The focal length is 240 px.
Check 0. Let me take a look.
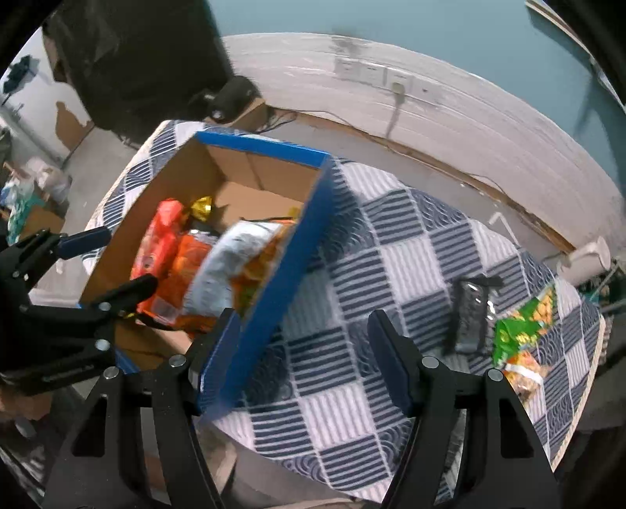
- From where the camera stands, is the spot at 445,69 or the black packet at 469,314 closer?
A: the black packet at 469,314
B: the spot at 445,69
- A: the black packet at 469,314
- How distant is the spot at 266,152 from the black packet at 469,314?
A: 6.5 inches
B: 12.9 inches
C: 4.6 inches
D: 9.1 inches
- B: 12.9 inches
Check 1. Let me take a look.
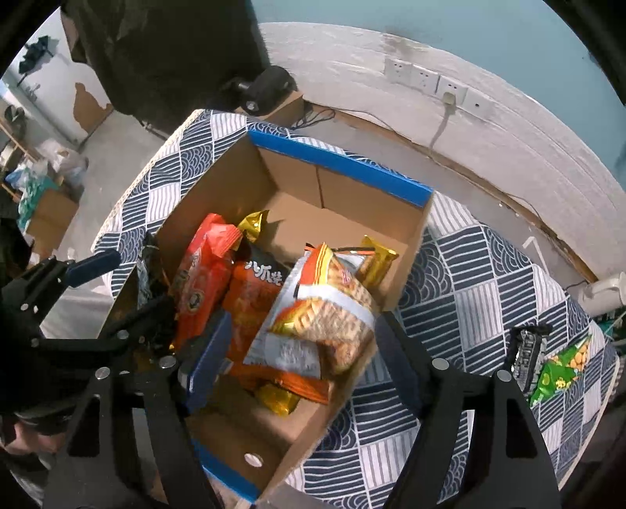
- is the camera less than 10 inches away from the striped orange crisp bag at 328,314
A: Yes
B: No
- A: Yes
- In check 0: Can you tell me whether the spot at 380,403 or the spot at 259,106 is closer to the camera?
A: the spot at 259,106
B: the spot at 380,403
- B: the spot at 380,403
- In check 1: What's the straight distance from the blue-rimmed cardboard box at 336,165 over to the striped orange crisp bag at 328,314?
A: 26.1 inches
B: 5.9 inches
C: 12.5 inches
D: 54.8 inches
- B: 5.9 inches
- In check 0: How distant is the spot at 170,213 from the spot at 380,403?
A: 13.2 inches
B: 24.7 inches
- A: 13.2 inches
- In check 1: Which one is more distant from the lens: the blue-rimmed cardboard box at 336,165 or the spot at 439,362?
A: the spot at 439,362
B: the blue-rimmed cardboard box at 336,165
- B: the blue-rimmed cardboard box at 336,165
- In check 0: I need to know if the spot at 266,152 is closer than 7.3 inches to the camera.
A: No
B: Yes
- A: No
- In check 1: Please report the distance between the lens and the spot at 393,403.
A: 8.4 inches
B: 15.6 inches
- A: 8.4 inches
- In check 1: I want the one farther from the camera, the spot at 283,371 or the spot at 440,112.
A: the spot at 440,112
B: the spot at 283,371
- A: the spot at 440,112
